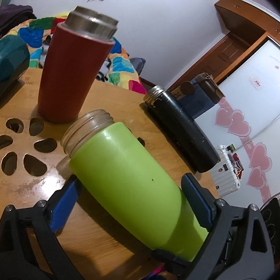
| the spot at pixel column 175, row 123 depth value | 25.9 cm |
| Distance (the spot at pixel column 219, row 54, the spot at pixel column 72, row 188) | 272.4 cm |
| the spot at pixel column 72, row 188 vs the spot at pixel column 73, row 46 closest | the spot at pixel column 73, row 46 |
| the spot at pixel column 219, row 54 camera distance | 170.1 cm |
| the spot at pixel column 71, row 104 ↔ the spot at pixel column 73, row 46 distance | 6.8 cm |
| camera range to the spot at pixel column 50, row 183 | 9.9 cm |
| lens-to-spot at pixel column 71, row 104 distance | 12.7 cm |
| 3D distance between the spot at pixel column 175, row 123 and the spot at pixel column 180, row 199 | 18.2 cm |
